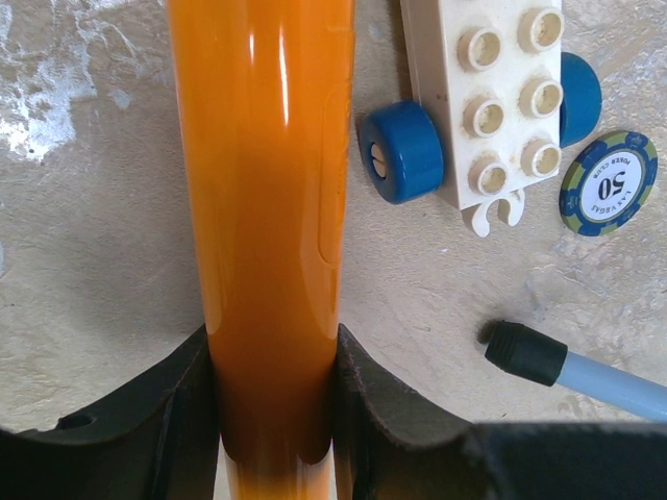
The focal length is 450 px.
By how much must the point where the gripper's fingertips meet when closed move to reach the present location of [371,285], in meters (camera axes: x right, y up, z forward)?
(0.032, 0.013, 0.013)

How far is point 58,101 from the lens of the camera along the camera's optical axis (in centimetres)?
10.7

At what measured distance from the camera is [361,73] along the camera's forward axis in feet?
0.42

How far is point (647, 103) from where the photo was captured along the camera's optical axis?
165 mm

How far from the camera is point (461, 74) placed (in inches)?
4.28

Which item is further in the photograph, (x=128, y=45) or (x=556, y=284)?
(x=556, y=284)

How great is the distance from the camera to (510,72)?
112 millimetres

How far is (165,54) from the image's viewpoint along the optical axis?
0.362 ft

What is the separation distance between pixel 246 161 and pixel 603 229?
0.513 ft

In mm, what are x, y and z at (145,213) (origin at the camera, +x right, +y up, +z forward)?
(-54, 11, 125)

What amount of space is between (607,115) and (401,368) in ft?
0.39

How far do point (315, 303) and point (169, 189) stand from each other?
5.7 centimetres

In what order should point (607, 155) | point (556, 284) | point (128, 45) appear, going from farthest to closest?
point (556, 284), point (607, 155), point (128, 45)

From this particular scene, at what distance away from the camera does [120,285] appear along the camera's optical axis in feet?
0.43

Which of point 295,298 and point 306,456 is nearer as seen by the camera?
point 295,298

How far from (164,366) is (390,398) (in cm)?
5.0

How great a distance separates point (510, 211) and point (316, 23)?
0.09m

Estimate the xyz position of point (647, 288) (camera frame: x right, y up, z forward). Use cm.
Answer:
(14.0, -1.7, 20.9)

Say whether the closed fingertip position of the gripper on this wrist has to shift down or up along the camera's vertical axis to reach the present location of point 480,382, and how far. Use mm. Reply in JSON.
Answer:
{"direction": "down", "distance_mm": 33}

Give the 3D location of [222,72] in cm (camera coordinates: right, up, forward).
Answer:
(-1.9, 3.1, 7.6)

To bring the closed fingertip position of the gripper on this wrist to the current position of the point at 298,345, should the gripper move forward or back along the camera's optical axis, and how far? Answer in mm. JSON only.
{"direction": "back", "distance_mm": 46}

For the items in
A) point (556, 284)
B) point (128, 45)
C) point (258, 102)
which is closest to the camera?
point (258, 102)

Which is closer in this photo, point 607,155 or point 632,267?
point 607,155

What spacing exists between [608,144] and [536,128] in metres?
0.06

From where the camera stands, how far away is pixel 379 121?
0.12 metres

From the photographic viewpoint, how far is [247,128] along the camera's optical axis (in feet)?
0.26

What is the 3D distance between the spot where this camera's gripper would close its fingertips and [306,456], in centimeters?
4.3
